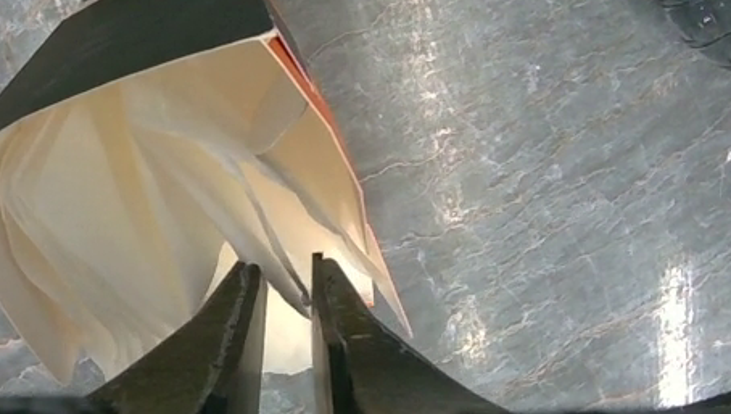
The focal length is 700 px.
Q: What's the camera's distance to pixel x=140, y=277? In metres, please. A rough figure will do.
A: I'd estimate 0.13 meters.
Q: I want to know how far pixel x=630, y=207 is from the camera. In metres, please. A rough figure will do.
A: That's 0.29 meters.
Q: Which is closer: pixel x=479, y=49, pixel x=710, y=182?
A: Pixel x=479, y=49 is nearer the lens.
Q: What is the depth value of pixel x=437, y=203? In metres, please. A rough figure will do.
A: About 0.26 meters from the camera.
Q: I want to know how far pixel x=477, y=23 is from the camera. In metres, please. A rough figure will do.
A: 0.24 meters from the camera.
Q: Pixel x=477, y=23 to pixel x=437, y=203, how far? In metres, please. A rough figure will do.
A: 0.07 meters or so.
